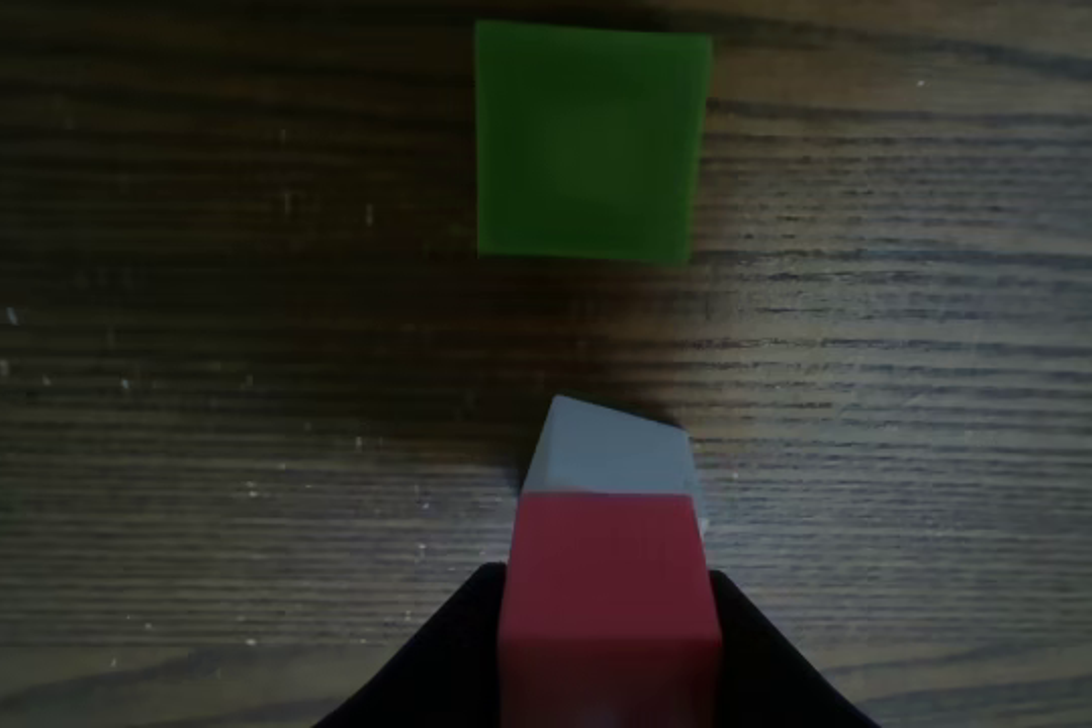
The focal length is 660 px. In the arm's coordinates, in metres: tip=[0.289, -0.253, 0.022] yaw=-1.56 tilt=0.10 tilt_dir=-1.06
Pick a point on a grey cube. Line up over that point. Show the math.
Grey cube: pixel (613, 456)
Where the gripper would land: (591, 483)
Offset right in the image ≈ 0.003 m
Offset up in the image ≈ 0.013 m
Image right, in the arm's axes = (cos(yaw), sin(yaw)) = (cos(-1.56), sin(-1.56)) = (0.011, -1.000)
Image up, in the arm's axes = (-sin(yaw), cos(yaw)) = (1.000, 0.011)
Move = offset right × image right + offset up × image up = 0.003 × (0.011, -1.000) + 0.013 × (1.000, 0.011) = (0.013, -0.003) m
New position = tip + move = (0.289, -0.253) + (0.013, -0.003) = (0.302, -0.256) m
Distance to move = √(0.013² + (-0.003)²) = 0.013 m
Already lined up (within 0.02 m)? 0.013 < 0.02, so yes
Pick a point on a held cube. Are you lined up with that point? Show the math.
Held cube: pixel (609, 573)
Where the gripper would land: (591, 483)
Offset right in the image ≈ 0.001 m
Offset up in the image ≈ 0.015 m (as if seen from straight overhead; perspective puts the point's pixel below the landing spot)
Image right, in the arm's axes = (cos(yaw), sin(yaw)) = (cos(-1.56), sin(-1.56)) = (0.011, -1.000)
Image up, in the arm's axes = (-sin(yaw), cos(yaw)) = (1.000, 0.011)
Move = offset right × image right + offset up × image up = 0.001 × (0.011, -1.000) + 0.015 × (1.000, 0.011) = (0.015, -0.001) m
New position = tip + move = (0.289, -0.253) + (0.015, -0.001) = (0.304, -0.254) m
Distance to move = √(0.015² + (-0.001)²) = 0.015 m
Lined up (within 0.02 m)? 0.015 < 0.02, so yes
